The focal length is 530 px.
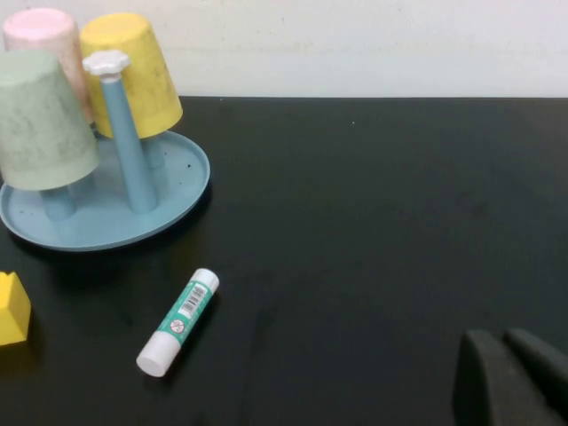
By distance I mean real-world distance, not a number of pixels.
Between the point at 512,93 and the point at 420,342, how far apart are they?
0.40 m

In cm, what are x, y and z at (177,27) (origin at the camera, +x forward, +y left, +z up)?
(59.4, 10.9, 21.3)

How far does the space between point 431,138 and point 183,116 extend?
265 mm

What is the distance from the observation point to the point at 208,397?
13.00 inches

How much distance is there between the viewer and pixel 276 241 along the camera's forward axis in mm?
434

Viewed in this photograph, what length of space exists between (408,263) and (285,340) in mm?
120

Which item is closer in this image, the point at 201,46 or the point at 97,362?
the point at 97,362

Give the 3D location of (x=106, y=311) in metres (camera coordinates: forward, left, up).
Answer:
(0.381, 0.120, -0.065)

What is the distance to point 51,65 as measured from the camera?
364 mm

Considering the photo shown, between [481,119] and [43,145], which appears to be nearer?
[43,145]

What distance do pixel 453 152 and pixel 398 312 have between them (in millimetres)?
220

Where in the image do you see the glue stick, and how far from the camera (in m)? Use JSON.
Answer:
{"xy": [178, 322], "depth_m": 0.350}

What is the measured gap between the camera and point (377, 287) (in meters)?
0.40

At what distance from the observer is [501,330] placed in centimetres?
36.6

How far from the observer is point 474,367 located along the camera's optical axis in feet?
0.33

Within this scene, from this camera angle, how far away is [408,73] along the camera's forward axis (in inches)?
24.38

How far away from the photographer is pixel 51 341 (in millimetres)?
362

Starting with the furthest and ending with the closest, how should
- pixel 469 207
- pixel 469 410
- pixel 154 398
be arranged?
pixel 469 207 > pixel 154 398 > pixel 469 410
